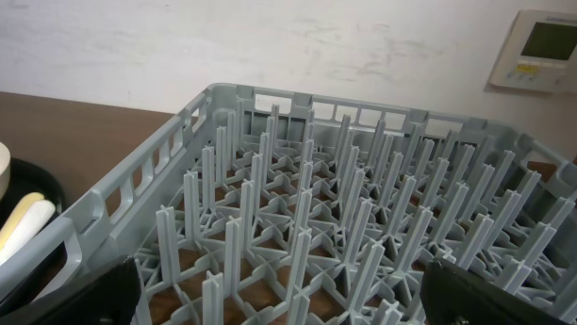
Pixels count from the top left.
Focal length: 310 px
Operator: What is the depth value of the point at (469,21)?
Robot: 507mm.
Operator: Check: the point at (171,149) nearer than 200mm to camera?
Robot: No.
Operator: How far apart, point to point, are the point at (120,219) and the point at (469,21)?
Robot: 583mm.
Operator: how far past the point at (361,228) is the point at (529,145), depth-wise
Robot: 121mm.
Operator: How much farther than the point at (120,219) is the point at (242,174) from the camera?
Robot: 171mm.
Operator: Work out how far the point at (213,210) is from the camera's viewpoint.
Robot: 367mm.
